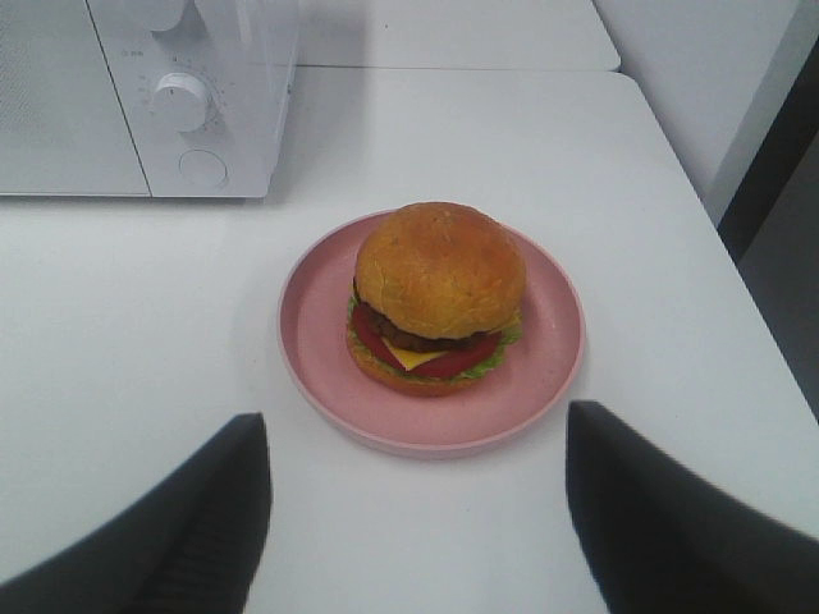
Which sideways move, left or right, gets the gripper away from the microwave located at x=132, y=96? Answer in JSON.
=> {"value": "right"}
To align with the stationary gripper, must the pink plate located at x=470, y=421 move right? Answer in JSON.
=> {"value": false}
Answer right or left: where is the burger relative to the microwave located at x=132, y=96 in the photo? Answer in JSON.
=> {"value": "right"}
I need the gripper to get closer to the microwave located at x=132, y=96. In the image, should it go down or up? Answer in JSON.
=> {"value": "up"}
In image coordinates, must the microwave located at x=132, y=96 move up or down to reach the pink plate located at x=470, y=421? Answer in JSON.
=> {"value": "down"}
Does the burger need to move down or up in the image so that it reaches the pink plate located at x=470, y=421? Answer in JSON.
=> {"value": "down"}
Would 39 cm of travel straight ahead put the fingertips further forward than the pink plate located at x=470, y=421? Answer in JSON.
=> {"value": true}
